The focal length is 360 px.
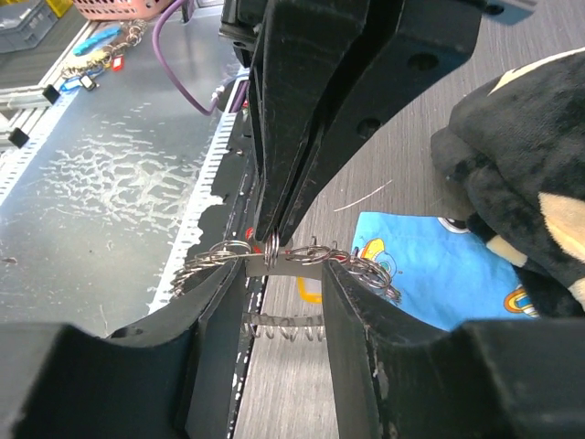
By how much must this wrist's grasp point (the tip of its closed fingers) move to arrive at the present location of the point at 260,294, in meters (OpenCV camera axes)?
(-0.028, 0.059, 0.240)

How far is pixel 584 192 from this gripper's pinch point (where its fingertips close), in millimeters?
220

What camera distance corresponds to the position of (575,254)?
0.247m

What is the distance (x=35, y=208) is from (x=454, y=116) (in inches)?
23.16

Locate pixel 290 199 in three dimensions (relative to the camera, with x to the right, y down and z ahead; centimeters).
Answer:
(0.1, -1.0, 15.5)

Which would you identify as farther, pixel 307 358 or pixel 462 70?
pixel 462 70

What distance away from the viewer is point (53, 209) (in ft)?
1.734

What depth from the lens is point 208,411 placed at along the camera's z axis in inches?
3.28

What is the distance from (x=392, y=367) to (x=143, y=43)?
0.849 m

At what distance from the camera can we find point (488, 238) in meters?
0.329

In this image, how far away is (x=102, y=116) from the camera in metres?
0.628

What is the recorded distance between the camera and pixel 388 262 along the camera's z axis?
0.370m

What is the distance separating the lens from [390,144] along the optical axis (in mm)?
460

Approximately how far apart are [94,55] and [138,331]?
0.845m

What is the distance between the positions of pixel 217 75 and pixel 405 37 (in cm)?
59.5

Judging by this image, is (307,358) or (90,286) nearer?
(307,358)

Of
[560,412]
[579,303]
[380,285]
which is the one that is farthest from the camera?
[579,303]

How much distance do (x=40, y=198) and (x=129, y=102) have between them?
0.720 ft

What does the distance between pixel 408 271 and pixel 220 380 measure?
0.300 metres

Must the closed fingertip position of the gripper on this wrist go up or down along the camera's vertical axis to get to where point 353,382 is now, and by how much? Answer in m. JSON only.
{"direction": "down", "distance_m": 0.017}

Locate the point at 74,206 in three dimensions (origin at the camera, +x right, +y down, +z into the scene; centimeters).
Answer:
(-31.3, -2.5, 52.3)

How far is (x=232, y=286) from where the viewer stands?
0.115 metres

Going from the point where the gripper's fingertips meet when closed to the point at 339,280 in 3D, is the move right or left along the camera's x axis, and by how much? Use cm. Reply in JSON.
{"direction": "right", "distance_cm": 1.9}

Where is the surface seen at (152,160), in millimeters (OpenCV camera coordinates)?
(-203, -95, 538)

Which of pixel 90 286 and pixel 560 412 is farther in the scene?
pixel 90 286

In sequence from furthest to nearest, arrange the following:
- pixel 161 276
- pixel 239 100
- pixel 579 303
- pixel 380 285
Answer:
pixel 239 100, pixel 161 276, pixel 579 303, pixel 380 285

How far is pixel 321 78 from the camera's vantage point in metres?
0.105
